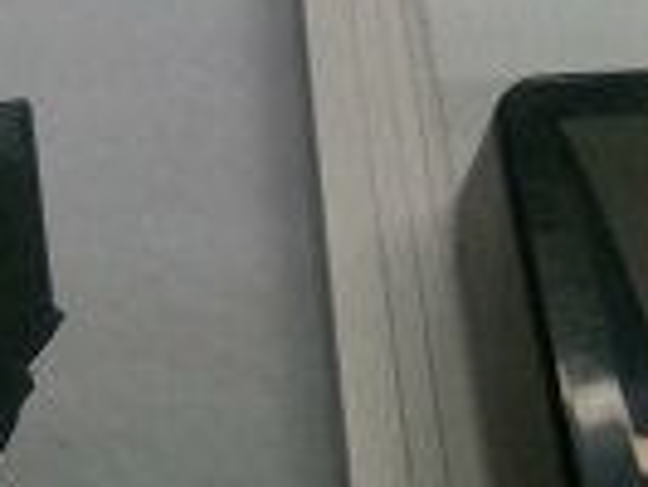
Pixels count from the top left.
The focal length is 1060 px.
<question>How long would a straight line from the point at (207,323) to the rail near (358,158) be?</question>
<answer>~0.029 m</answer>
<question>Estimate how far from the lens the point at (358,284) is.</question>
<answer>The camera is 0.127 m from the point at (358,284).</answer>
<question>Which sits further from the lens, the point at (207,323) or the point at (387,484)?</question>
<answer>That's the point at (207,323).</answer>
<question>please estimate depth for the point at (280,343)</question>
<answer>It's about 0.137 m away.</answer>
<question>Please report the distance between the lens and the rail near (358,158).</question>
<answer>Close to 0.134 m.</answer>
